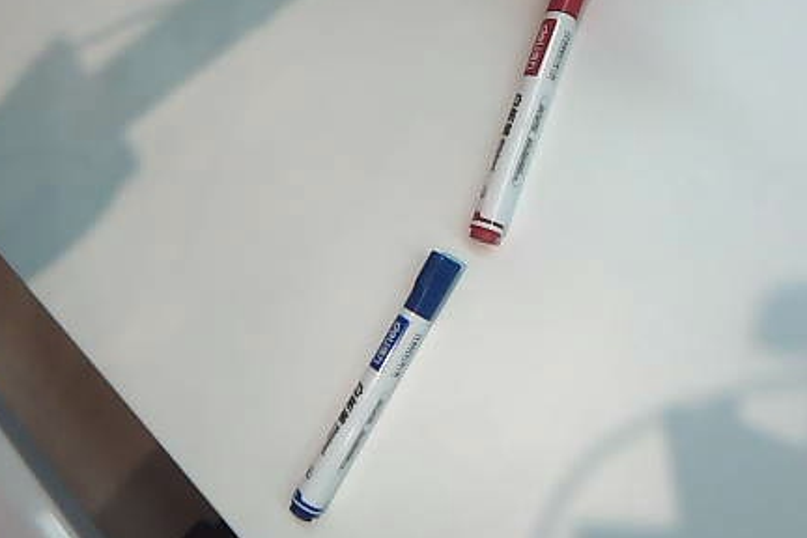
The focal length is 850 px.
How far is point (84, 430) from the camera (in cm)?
139.9
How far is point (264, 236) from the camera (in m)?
0.452
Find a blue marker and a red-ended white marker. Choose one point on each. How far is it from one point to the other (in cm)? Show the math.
Blue marker: at (439, 273), depth ~ 40.2 cm
Red-ended white marker: at (552, 43), depth ~ 40.0 cm
Gap across the image ~ 12.0 cm
Depth gap = 40.2 - 40.0 = 0.2 cm
Distance = sqrt(gap across the image**2 + depth gap**2) = sqrt(12.0**2 + 0.2**2) = 12.0 cm
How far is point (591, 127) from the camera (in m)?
0.401
